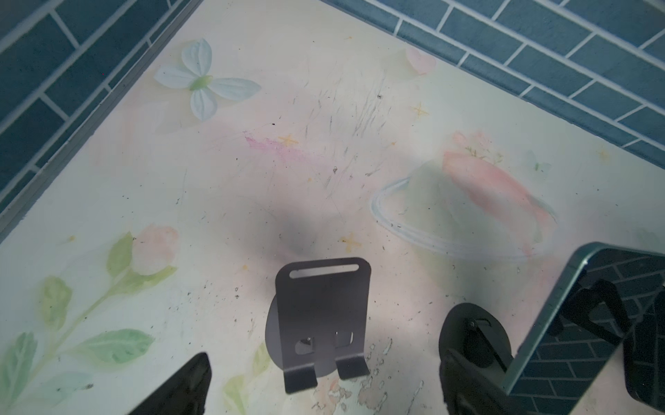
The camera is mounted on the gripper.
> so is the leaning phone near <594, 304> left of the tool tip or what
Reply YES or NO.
NO
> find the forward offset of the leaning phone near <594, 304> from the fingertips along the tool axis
49 millimetres
